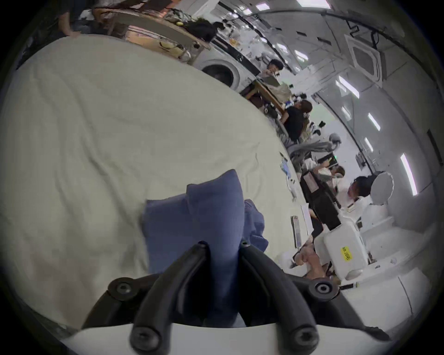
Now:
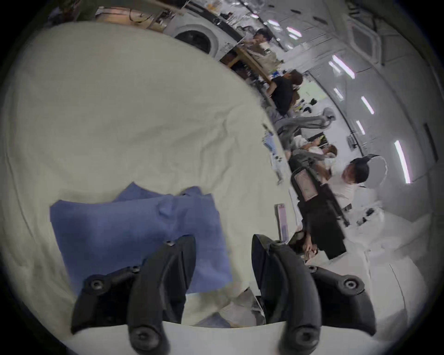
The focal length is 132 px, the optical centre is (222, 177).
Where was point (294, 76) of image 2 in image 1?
[304, 106]
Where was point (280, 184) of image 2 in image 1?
[294, 201]
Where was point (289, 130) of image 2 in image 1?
[300, 154]
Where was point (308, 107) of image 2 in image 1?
[317, 129]
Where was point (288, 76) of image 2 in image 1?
[299, 106]
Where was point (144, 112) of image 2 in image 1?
[211, 147]
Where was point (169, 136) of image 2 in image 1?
[228, 165]
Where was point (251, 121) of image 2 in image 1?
[271, 151]
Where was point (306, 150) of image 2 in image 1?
[316, 172]
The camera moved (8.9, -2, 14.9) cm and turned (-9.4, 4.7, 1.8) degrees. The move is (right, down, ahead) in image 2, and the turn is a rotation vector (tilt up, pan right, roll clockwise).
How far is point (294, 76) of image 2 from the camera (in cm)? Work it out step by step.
In image 1: (304, 106)
Lens distortion: too large to triangulate
Depth by eye ≈ 104.0 cm
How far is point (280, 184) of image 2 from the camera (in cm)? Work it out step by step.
In image 1: (294, 201)
Lens distortion: too large to triangulate
Depth by eye ≈ 58.1 cm
